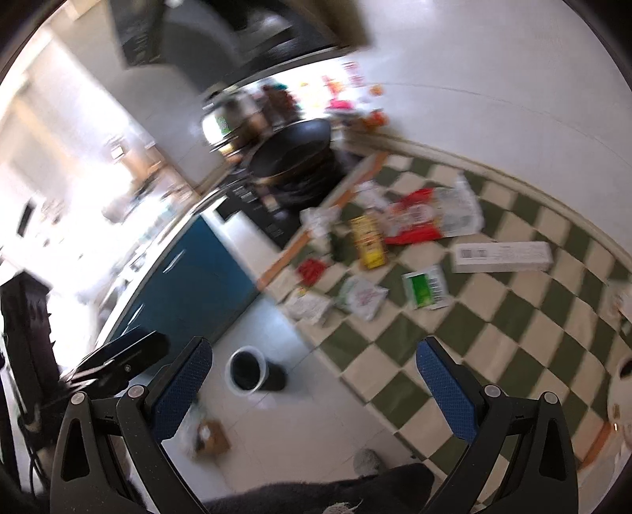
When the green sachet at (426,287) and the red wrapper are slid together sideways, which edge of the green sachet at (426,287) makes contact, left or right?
left
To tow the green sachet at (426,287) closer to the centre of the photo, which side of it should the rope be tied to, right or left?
left
